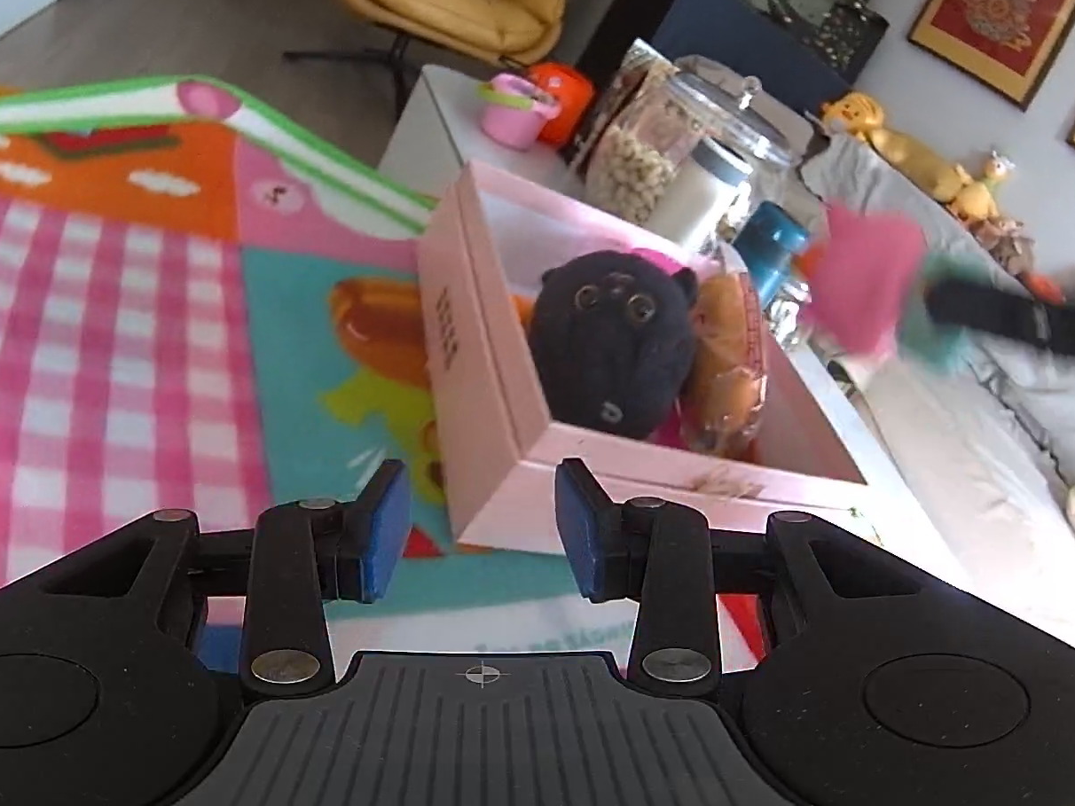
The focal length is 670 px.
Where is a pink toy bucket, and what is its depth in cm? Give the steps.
Pixel: (520, 110)
Endpoints: (481, 87), (540, 131)
Apparent size = sqrt((540 - 481)^2 + (131 - 87)^2) = 74 px
Physical size ≈ 11.6 cm
Distance = focal length * physical size / apparent size = 670 * 11.6 / 74 = 105.0 cm
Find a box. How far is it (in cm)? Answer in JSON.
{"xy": [549, 225], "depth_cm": 38.4}
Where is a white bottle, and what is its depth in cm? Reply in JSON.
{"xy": [711, 174], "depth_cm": 64.3}
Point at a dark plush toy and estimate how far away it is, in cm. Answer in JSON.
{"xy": [608, 338], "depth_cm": 25.3}
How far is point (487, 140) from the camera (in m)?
1.01
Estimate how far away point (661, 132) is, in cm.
83.2
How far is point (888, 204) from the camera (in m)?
1.98
